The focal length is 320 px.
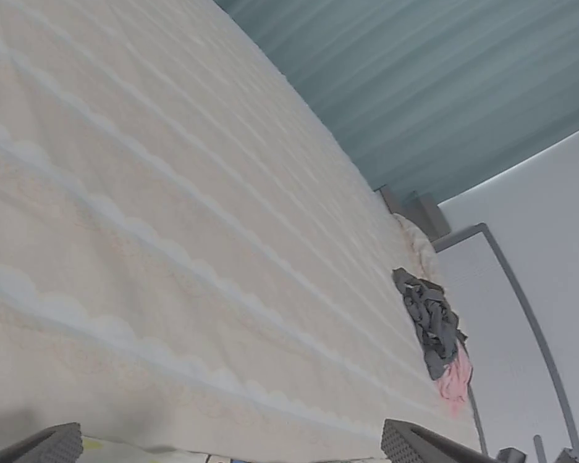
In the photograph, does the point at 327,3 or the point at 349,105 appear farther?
the point at 349,105

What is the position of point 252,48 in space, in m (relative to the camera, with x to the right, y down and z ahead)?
(-0.095, -0.558, 0.915)

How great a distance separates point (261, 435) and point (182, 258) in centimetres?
14.3

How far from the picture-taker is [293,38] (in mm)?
1289

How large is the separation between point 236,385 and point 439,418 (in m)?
0.716

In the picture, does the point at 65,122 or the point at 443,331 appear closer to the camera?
the point at 65,122

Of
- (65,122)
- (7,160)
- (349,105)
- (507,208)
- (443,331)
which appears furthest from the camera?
(507,208)

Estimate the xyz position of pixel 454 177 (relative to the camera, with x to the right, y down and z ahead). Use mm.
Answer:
(1088, -368, 2051)

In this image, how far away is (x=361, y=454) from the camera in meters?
0.306

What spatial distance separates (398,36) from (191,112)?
1369 millimetres

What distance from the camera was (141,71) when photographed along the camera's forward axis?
31.4 centimetres

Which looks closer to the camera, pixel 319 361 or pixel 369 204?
pixel 319 361

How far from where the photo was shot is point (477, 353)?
4.832 feet

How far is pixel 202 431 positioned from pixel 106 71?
1.039 ft

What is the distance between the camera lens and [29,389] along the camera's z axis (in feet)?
0.322

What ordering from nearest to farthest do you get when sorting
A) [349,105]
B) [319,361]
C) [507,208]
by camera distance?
[319,361] < [349,105] < [507,208]

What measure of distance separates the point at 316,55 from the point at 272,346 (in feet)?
4.622

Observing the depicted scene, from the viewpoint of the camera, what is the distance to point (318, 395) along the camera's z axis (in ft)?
0.945

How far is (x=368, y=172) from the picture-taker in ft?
6.319

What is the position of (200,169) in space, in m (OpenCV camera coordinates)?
(-0.087, -0.063, 0.310)

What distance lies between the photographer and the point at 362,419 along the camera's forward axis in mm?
343

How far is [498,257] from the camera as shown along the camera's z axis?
5.560 feet

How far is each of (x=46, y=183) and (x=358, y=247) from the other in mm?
619
